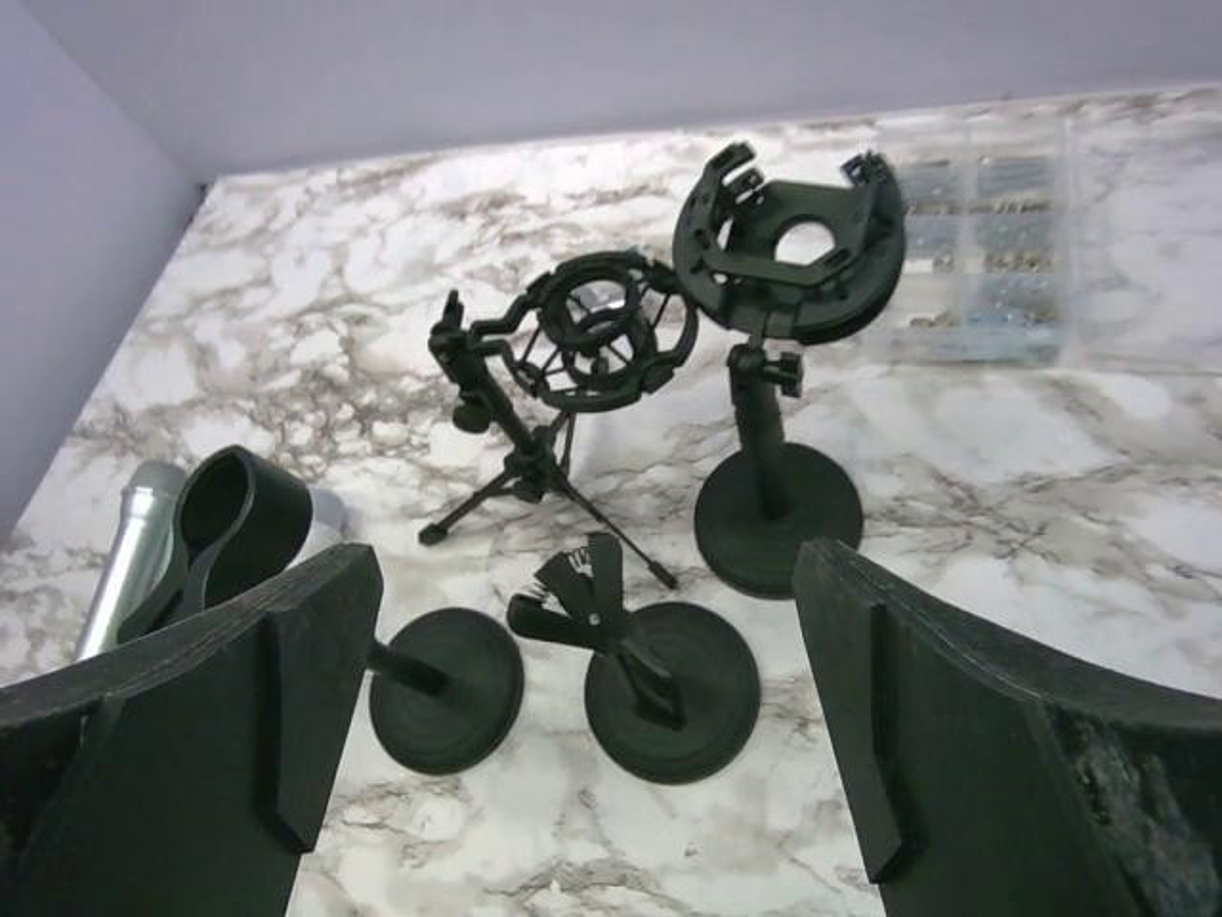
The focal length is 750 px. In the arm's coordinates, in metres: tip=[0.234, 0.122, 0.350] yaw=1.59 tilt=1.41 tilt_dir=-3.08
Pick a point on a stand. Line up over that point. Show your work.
Stand: pixel (690, 650)
Going straight down, the gripper lands at: (767, 782)
Error right in the picture ≈ -0.039 m
Error up in the picture ≈ 0.077 m
Picture right, in the arm's axes = (cos(yaw), sin(yaw)) = (cos(1.59), sin(1.59)) = (-0.019, 1.000)
Picture up, in the arm's axes = (-sin(yaw), cos(yaw)) = (-1.000, -0.019)
Move = error right × picture right + error up × picture up = -0.039 × (-0.019, 1.000) + 0.077 × (-1.000, -0.019) = (-0.076, -0.040) m
Goal = tip + move = (0.234, 0.122) + (-0.076, -0.040) = (0.158, 0.082) m
Length of the move = √((-0.076)² + (-0.040)²) = 0.086 m
Lined up before the move (within 0.02 m)? 0.086 ≥ 0.02, so no
